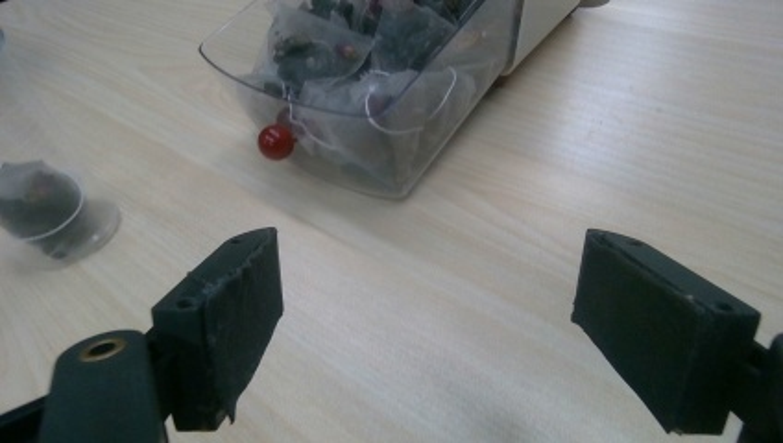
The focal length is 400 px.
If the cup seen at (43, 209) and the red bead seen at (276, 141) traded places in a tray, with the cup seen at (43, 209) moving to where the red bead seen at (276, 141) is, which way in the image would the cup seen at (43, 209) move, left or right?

right

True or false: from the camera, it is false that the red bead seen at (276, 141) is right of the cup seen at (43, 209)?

false

